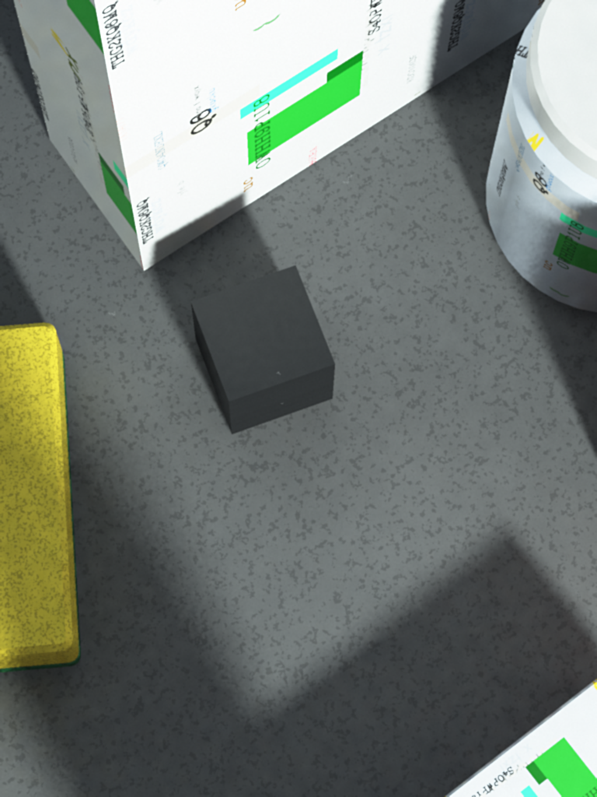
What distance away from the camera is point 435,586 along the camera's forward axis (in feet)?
2.138

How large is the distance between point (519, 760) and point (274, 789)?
8.3 cm

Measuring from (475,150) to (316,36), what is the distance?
0.357 ft

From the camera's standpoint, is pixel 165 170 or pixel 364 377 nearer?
pixel 165 170

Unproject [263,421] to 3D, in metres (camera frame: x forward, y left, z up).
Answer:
(0.666, 0.012, -0.008)

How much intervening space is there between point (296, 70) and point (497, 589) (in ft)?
0.587

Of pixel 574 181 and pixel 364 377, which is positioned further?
pixel 364 377

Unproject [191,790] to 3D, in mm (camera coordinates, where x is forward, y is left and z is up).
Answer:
(631, 34, -123)

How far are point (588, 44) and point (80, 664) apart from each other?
9.88 inches

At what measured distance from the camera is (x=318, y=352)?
63.8cm

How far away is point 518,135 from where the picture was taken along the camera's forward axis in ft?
2.004

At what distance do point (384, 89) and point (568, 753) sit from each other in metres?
0.232

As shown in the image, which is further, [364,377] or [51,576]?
[364,377]

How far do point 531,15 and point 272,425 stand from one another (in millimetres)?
174

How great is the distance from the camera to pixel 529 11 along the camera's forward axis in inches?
27.63

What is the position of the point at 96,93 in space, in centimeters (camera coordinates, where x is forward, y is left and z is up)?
(57.7, 5.8, 8.8)

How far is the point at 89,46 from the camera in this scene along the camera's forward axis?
0.545m

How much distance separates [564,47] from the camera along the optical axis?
0.590 meters

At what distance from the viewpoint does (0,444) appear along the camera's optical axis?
0.635m

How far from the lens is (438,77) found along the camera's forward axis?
701mm

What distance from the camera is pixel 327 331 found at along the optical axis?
0.678 m
